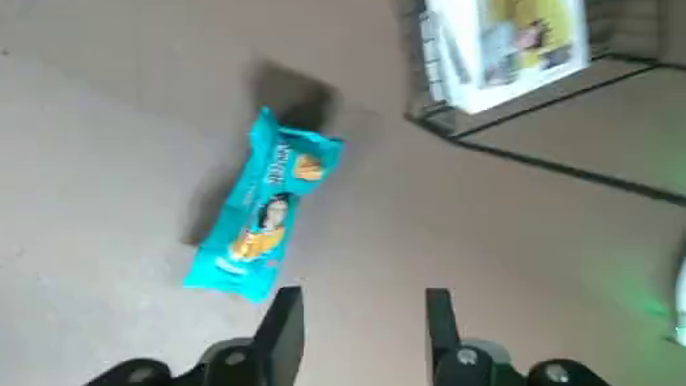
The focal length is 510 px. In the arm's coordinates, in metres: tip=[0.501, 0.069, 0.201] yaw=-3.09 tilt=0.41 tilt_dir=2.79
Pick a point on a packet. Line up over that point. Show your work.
Packet: at (263, 208)
Where the gripper would land: (285, 166)
Gap right in the picture ~ -0.013 m
Gap up in the picture ~ -0.023 m
Picture right, in the arm's axes = (cos(yaw), sin(yaw)) = (cos(-3.09), sin(-3.09)) = (-0.999, -0.052)
Picture up, in the arm's axes = (-sin(yaw), cos(yaw)) = (0.052, -0.999)
Move = gap right * picture right + gap up * picture up = -0.013 * (-0.999, -0.052) + (-0.023) * (0.052, -0.999) = (0.012, 0.024) m
Target = tip + move = (0.501, 0.069) + (0.012, 0.024) = (0.513, 0.093) m
Length of the move = sqrt(0.012**2 + 0.024**2) = 0.027 m
Lined up to begin with (within 0.02 m)? 0.027 >= 0.02, so no
